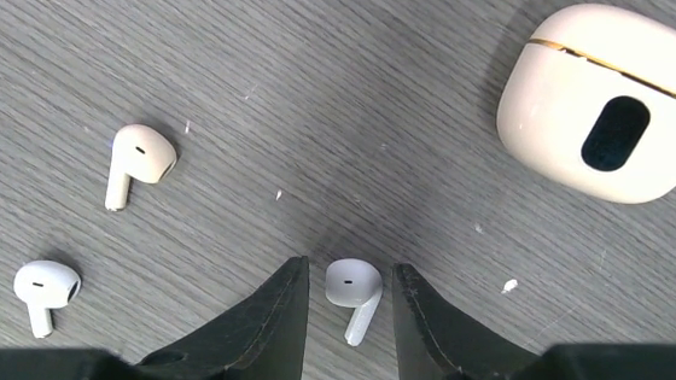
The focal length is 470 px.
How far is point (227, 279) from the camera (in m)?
0.158
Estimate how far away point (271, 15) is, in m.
0.134
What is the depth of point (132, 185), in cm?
15.0
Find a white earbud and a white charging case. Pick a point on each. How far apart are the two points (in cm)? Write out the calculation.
White earbud: at (353, 280), depth: about 14.7 cm
White charging case: at (613, 103), depth: about 11.3 cm
Difference in the image plane: about 7.9 cm
Depth difference = 14.7 - 11.3 = 3.4 cm
Total distance = sqrt(difference in the image plane^2 + depth difference^2) = sqrt(7.9^2 + 3.4^2) = 8.6 cm
